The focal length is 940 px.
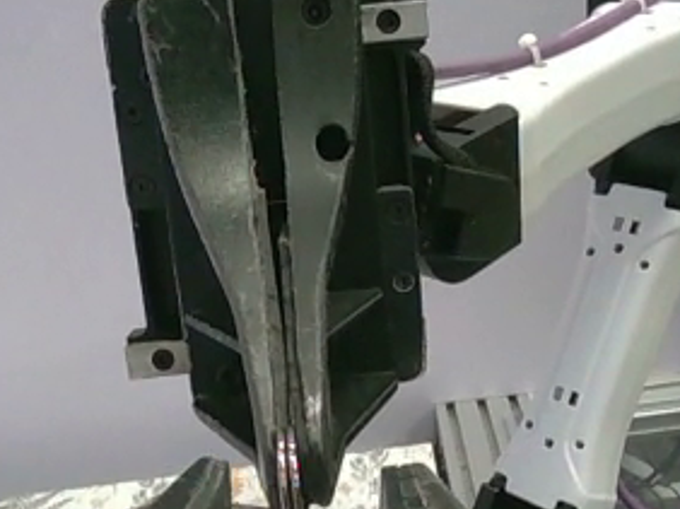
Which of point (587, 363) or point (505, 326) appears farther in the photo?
point (505, 326)

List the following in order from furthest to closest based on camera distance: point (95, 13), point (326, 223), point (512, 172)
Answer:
point (95, 13), point (512, 172), point (326, 223)

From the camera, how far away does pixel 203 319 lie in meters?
0.227

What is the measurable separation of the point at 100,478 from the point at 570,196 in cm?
52.8

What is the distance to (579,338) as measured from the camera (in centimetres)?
54.7

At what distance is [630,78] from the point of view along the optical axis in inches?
18.01

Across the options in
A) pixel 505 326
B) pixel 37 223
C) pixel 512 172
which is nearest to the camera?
pixel 512 172

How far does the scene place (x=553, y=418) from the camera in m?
0.546

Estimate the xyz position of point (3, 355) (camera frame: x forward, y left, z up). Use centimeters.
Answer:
(85.9, 31.3, -9.4)

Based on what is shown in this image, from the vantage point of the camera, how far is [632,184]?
543 mm

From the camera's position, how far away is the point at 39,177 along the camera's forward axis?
31.14 inches

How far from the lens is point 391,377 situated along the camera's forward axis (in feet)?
0.778

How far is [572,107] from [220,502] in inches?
13.19

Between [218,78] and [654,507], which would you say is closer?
[218,78]

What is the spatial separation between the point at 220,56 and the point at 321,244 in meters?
0.051

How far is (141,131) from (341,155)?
53mm

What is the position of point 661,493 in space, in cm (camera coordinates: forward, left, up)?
(75.6, -26.5, -19.6)

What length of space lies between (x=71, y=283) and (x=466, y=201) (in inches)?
22.15

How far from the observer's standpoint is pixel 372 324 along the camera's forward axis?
0.235 meters

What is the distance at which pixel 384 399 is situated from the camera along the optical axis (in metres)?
0.231

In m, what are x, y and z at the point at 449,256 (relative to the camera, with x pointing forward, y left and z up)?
(0.351, -0.041, -0.001)

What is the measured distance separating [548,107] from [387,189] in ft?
0.646

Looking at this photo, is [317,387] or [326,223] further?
[326,223]
